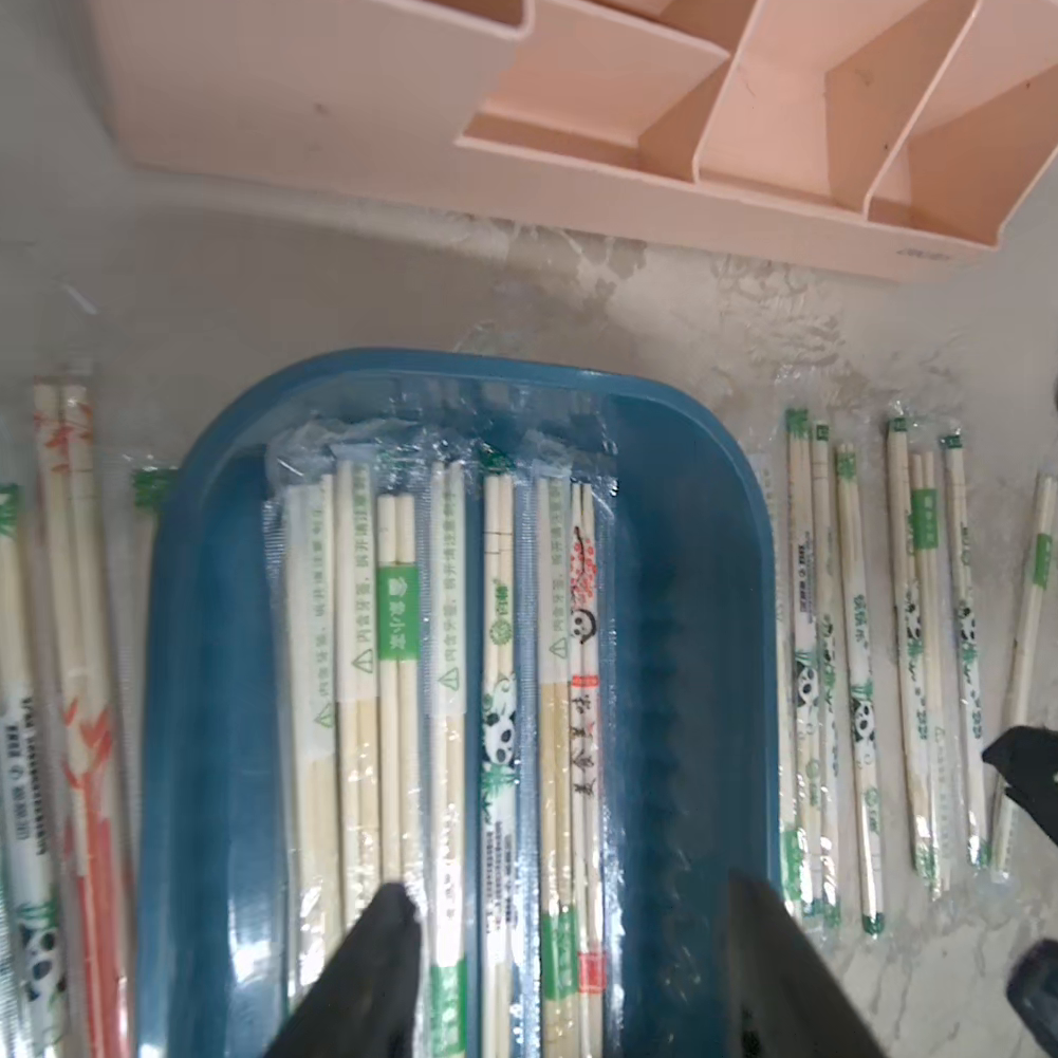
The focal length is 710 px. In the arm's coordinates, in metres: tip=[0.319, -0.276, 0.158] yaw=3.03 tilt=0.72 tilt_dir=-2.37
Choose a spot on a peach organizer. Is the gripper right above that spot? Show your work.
Peach organizer: pixel (767, 79)
Spot straight below the gripper: (366, 729)
Error right in the image ≈ 0.132 m
Error up in the image ≈ 0.208 m
Image right, in the arm's axes = (cos(yaw), sin(yaw)) = (cos(3.03), sin(3.03)) = (-0.994, 0.111)
Image up, in the arm's axes = (-sin(yaw), cos(yaw)) = (-0.111, -0.994)
Move = error right * image right + error up * image up = 0.132 * (-0.994, 0.111) + 0.208 * (-0.111, -0.994) = (-0.154, -0.192) m
New position = tip + move = (0.319, -0.276) + (-0.154, -0.192) = (0.165, -0.468) m
Distance to move = sqrt((-0.154)^2 + (-0.192)^2) = 0.246 m
Lined up (within 0.02 m)? 0.246 >= 0.02, so no
